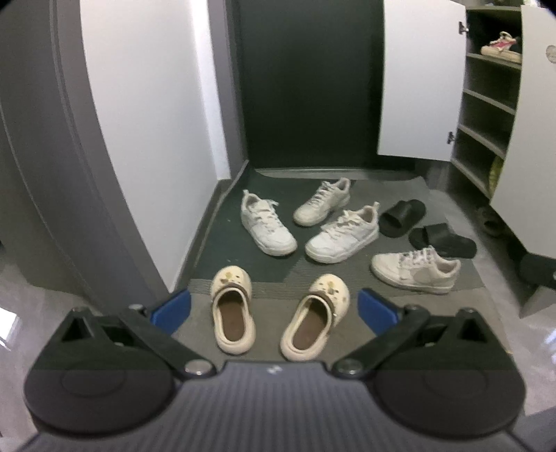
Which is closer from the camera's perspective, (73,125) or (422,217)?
(73,125)

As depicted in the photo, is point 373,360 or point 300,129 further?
point 300,129

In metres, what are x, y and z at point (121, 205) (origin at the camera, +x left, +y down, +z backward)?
(0.306, -0.052, -0.439)

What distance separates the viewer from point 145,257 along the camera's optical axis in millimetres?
525

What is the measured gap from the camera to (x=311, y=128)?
118.0 cm

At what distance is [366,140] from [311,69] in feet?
1.48

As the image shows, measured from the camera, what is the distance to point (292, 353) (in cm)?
54.0

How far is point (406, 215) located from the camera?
87.9 centimetres

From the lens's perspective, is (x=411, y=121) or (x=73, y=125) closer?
(x=73, y=125)

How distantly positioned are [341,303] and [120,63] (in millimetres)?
767

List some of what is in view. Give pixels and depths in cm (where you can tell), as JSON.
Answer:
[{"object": "open shoe cabinet", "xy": [487, 115]}, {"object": "doormat", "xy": [462, 278], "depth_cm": 69.2}]

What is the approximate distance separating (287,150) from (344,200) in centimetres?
43.5

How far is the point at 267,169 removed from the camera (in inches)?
51.92

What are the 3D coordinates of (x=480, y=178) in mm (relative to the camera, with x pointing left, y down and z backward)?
(-867, -228, -831)

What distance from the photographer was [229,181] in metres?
1.14

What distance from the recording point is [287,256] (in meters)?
0.84

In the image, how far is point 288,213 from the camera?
101.4 cm

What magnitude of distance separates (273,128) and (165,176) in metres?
0.70
